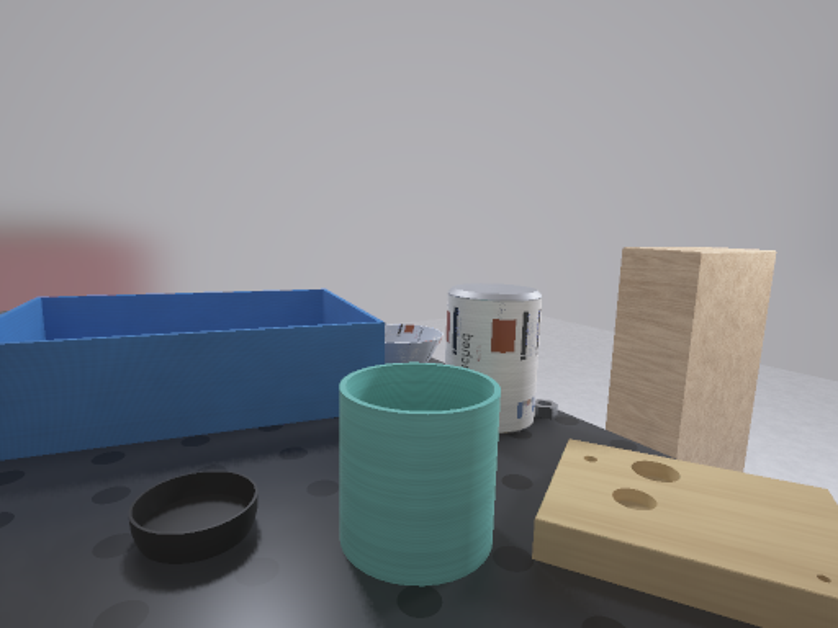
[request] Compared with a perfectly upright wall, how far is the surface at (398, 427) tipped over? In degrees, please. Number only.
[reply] 0
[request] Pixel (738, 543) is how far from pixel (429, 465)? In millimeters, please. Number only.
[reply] 144
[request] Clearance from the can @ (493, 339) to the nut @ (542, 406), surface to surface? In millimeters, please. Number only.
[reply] 5
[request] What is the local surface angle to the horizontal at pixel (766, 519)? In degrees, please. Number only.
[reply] 0
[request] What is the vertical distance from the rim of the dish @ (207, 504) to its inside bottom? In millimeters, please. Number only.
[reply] 13
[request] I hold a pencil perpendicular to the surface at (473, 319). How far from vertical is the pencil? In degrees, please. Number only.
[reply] 90
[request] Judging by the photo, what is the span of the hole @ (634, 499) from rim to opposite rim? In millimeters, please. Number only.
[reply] 21
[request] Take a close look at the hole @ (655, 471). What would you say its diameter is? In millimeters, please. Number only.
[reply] 26
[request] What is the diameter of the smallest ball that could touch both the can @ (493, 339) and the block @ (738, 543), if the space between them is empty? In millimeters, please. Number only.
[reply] 56
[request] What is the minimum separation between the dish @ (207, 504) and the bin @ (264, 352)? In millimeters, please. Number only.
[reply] 96
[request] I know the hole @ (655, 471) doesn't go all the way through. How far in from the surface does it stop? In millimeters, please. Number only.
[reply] 9
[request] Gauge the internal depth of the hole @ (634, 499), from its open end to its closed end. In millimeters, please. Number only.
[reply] 7
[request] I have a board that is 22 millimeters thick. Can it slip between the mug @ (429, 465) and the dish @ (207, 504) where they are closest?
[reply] yes
